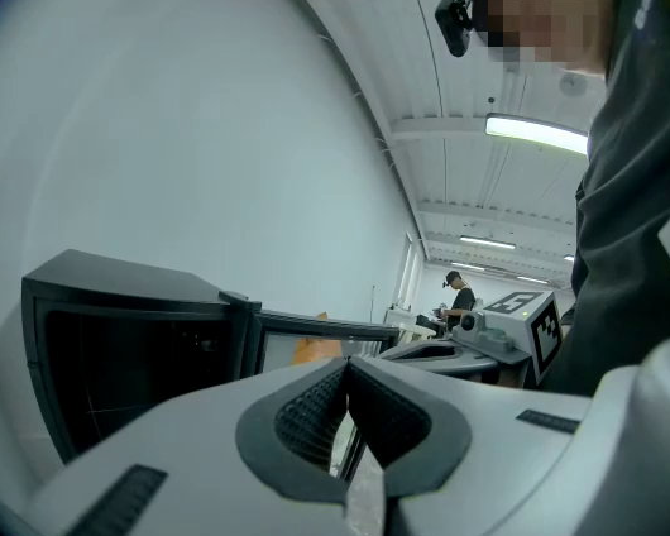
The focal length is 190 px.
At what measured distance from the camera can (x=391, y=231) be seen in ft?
8.509

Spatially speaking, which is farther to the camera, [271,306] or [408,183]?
[408,183]

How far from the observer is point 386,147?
2021mm

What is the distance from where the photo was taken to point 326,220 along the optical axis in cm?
141.6

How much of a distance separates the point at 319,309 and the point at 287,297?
14.66 inches

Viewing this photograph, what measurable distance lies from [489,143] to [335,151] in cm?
176.7

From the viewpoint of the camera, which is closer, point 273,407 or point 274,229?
point 273,407

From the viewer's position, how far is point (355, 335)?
432 mm

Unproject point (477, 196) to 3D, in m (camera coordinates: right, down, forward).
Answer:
(2.232, -1.118, 2.451)

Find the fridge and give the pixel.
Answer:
[127, 353]

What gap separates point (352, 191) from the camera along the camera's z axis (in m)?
1.641

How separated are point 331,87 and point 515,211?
3.256 m

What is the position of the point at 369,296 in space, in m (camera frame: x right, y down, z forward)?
(0.429, 0.355, 2.322)

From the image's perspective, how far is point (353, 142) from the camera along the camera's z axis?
152.5cm

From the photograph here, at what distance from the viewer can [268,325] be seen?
0.342 metres

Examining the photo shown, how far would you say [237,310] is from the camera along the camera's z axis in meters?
0.341

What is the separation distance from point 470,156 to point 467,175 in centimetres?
39.1

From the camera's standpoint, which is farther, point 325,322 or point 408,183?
point 408,183
